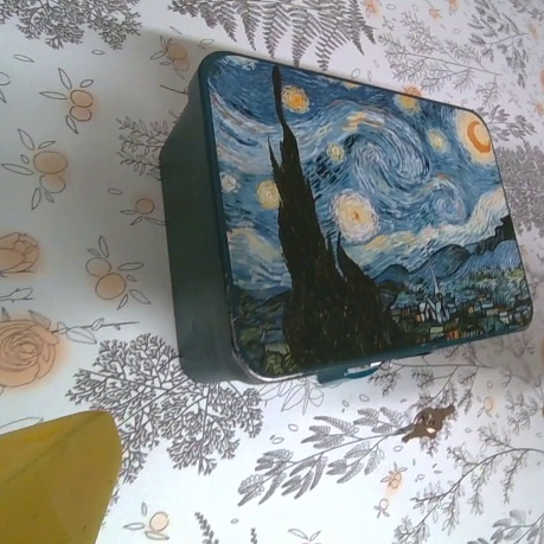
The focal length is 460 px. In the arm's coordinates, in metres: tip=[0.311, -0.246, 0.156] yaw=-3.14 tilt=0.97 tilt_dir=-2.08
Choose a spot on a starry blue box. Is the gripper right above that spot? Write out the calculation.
Starry blue box: at (341, 241)
Spot straight below the gripper: (164, 431)
Offset right in the image ≈ 0.041 m
Offset up in the image ≈ 0.073 m
Image right, in the arm's axes = (cos(yaw), sin(yaw)) = (cos(-3.14), sin(-3.14)) = (-1.000, -0.002)
Image up, in the arm's axes = (-sin(yaw), cos(yaw)) = (0.002, -1.000)
Move = offset right × image right + offset up × image up = 0.041 × (-1.000, -0.002) + 0.073 × (0.002, -1.000) = (-0.041, -0.073) m
Target = tip + move = (0.311, -0.246) + (-0.041, -0.073) = (0.270, -0.319) m
Distance to move = √((-0.041)² + (-0.073)²) = 0.084 m
Lined up (within 0.02 m)? 0.084 ≥ 0.02, so no
